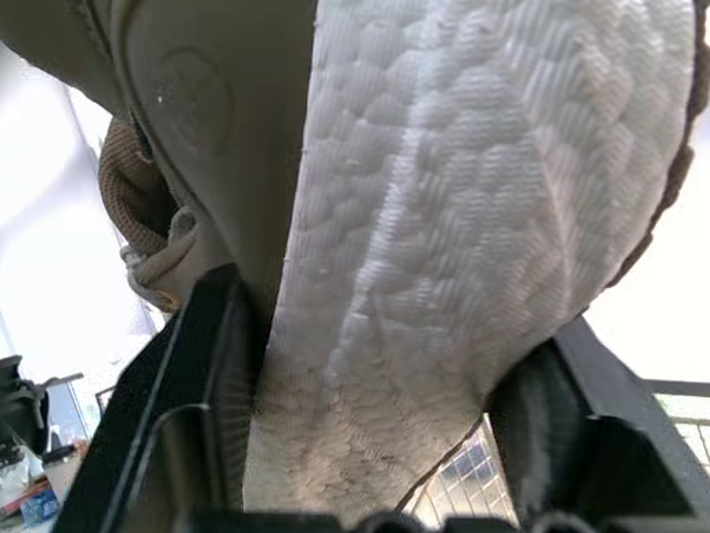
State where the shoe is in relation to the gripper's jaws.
The shoe is between the gripper's two black jaws.
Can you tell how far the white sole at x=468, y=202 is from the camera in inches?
2.4 inches
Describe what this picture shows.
A close-up of a grayish-brown shoe with a textured white sole between the black jaws of a gripper, with a bright, cluttered background.
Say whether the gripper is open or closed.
Partly open, around an object
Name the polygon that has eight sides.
An octagon
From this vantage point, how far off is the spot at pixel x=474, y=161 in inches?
2.4 inches
